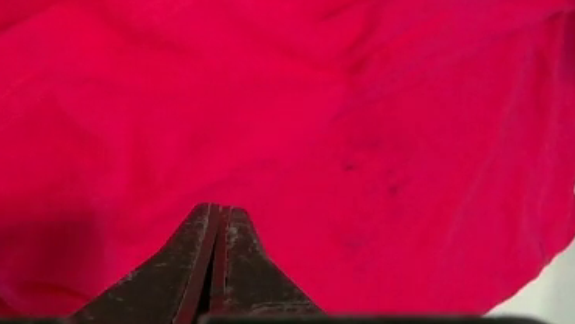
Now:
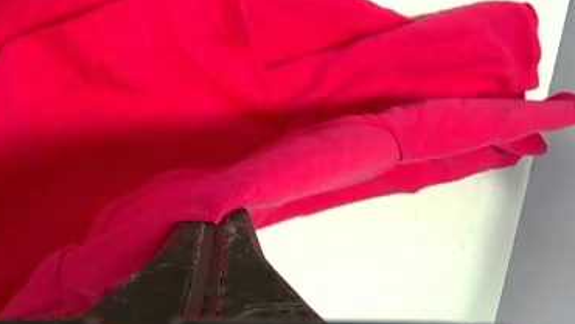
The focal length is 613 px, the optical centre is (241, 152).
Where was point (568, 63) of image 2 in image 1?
out of view
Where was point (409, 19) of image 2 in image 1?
out of view
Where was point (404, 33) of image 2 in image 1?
out of view
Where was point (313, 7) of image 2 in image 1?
out of view
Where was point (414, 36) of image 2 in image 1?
out of view
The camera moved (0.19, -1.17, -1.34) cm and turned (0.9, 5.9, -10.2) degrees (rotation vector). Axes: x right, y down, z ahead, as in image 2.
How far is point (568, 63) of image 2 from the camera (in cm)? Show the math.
Match in image 1: out of view, so can't triangulate
Depth by eye ≈ 83.7 cm
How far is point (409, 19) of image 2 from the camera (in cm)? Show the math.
Match in image 1: out of view, so can't triangulate
Depth by eye ≈ 44.8 cm
